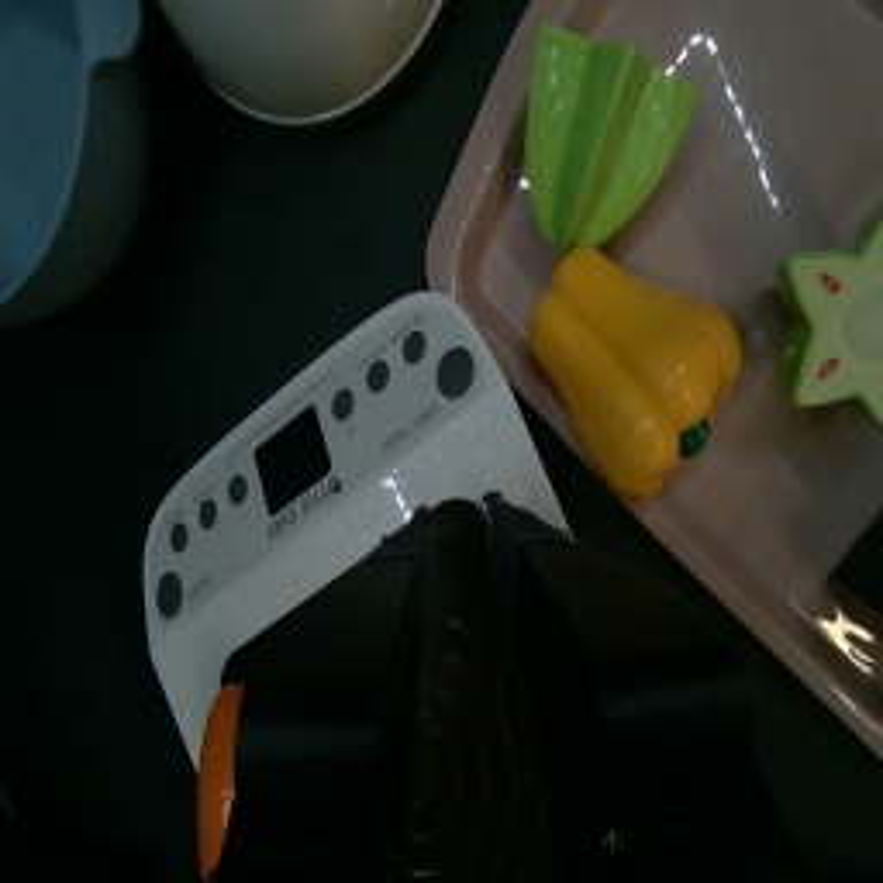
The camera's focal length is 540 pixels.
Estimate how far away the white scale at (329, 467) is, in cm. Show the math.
Actual size ≈ 14.6 cm
Opposite edges: (149, 624), (511, 395)
Size in pixels = sqrt((511 - 149)^2 + (624 - 395)^2) = 428 px
Distance = focal length * actual size / size in pixels = 540 * 14.6 / 428 = 18.4 cm
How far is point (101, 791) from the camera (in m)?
0.250
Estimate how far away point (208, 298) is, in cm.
22.5
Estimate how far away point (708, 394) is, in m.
0.146
